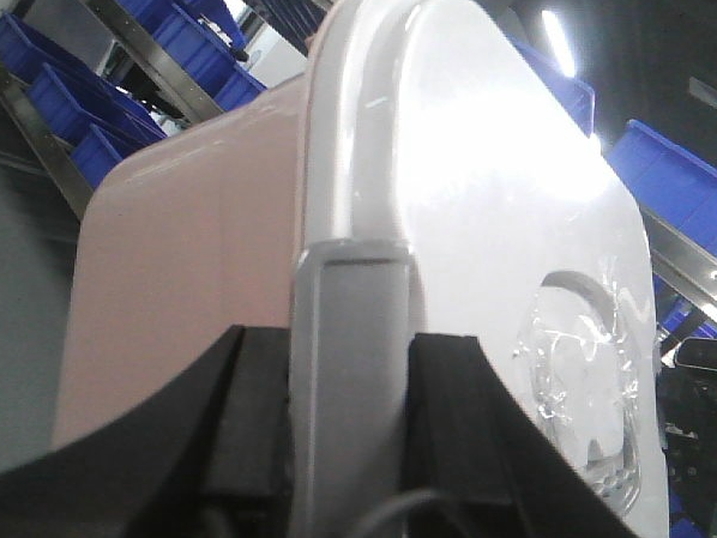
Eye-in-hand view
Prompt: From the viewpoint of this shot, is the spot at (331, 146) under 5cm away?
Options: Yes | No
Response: No

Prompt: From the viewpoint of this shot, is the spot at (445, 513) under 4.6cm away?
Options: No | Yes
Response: No

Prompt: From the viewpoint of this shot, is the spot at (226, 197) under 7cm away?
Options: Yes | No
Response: No

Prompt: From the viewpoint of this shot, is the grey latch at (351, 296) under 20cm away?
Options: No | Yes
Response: Yes

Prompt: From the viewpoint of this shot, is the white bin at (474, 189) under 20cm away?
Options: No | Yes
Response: Yes

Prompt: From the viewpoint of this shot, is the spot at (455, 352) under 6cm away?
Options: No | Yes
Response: No

